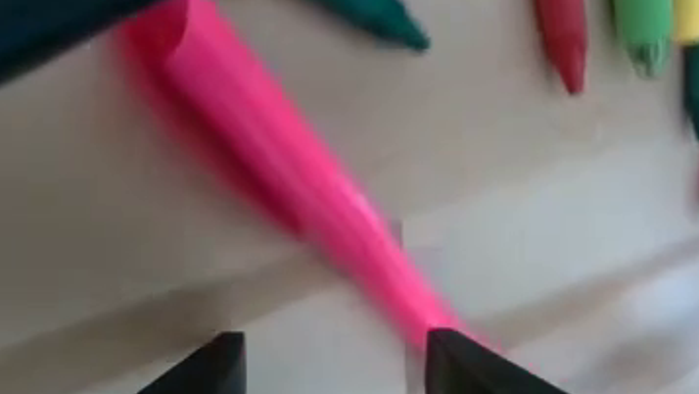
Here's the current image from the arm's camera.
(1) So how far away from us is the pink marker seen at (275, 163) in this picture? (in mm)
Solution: roughly 100 mm
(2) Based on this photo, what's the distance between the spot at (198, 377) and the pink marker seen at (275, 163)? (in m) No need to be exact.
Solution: roughly 0.04 m
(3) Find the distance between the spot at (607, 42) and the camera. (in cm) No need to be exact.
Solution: roughly 15 cm
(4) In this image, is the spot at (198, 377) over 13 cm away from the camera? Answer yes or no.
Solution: no
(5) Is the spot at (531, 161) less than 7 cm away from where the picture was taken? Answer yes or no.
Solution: no
